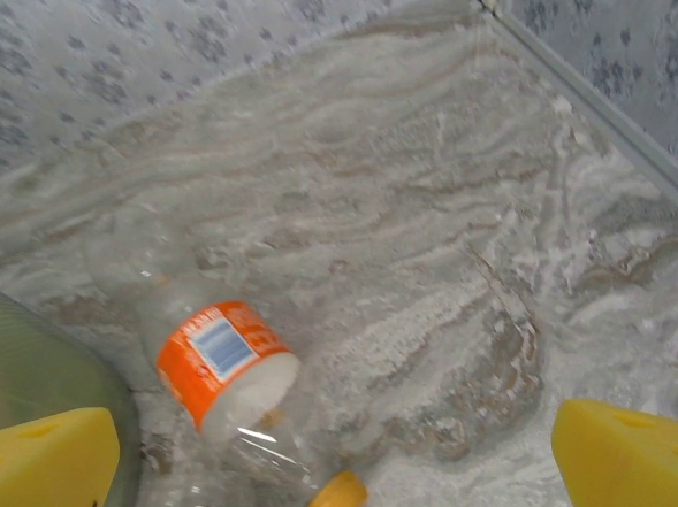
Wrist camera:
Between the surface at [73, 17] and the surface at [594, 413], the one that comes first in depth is the surface at [594, 413].
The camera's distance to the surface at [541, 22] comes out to 476 millimeters.
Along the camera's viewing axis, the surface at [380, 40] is 463 millimeters out.
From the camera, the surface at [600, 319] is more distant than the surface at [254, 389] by 42 millimeters.
